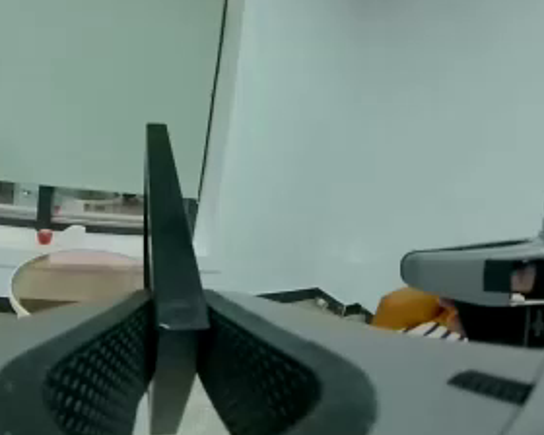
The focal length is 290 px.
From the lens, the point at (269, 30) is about 1487 mm away.
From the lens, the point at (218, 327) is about 102 mm away.
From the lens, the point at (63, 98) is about 1129 mm away.
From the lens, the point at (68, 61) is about 1085 mm away.
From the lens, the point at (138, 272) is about 1276 mm away.
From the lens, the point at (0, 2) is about 770 mm away.
